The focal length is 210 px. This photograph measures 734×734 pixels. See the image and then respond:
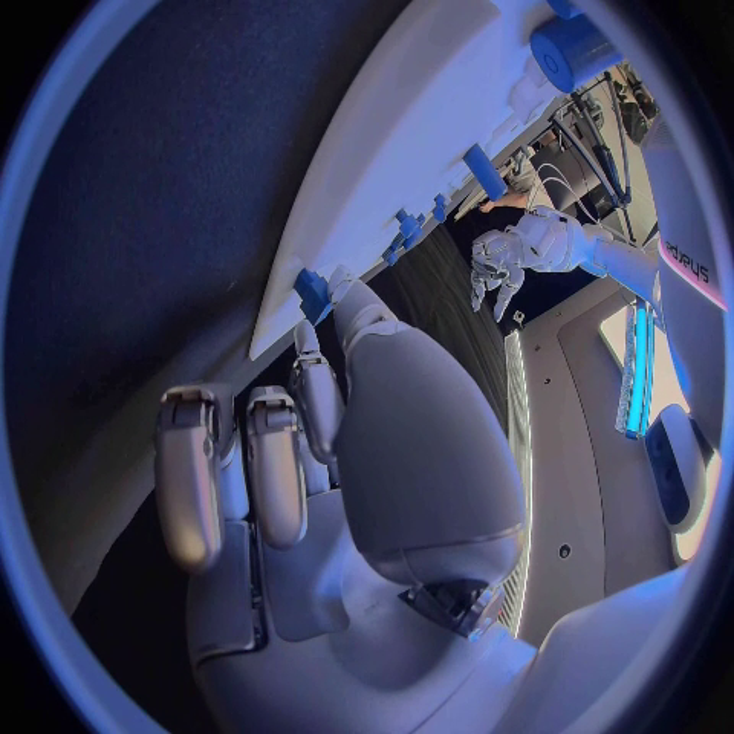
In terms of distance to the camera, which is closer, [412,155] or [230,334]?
[412,155]

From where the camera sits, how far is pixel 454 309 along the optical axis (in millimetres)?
1586

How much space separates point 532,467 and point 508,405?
0.694m

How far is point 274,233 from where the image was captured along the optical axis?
3.04 inches

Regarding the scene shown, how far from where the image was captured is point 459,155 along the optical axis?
0.332 feet

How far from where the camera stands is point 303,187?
0.212 feet

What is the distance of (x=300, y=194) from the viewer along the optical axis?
0.067m

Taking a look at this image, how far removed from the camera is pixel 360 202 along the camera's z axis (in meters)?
0.075

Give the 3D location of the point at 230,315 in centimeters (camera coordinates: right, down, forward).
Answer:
(-7.1, -2.2, 9.8)

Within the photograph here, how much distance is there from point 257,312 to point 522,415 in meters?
2.186

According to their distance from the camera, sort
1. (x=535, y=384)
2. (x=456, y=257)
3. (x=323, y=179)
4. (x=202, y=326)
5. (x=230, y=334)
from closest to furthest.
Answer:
(x=323, y=179) → (x=202, y=326) → (x=230, y=334) → (x=535, y=384) → (x=456, y=257)

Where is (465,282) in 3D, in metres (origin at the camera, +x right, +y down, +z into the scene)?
(1.141, -0.731, 2.011)

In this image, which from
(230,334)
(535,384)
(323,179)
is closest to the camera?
(323,179)

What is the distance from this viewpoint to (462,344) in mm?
1472

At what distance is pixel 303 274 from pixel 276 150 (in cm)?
6.7

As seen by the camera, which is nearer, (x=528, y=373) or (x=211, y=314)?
(x=211, y=314)

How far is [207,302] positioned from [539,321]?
3.089m

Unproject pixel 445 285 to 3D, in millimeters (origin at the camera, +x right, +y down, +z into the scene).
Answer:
(716, -545, 1605)

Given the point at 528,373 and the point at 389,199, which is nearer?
the point at 389,199

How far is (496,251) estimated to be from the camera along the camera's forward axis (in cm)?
31.1

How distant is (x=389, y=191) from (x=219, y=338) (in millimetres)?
114

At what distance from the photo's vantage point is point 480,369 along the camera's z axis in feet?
5.211
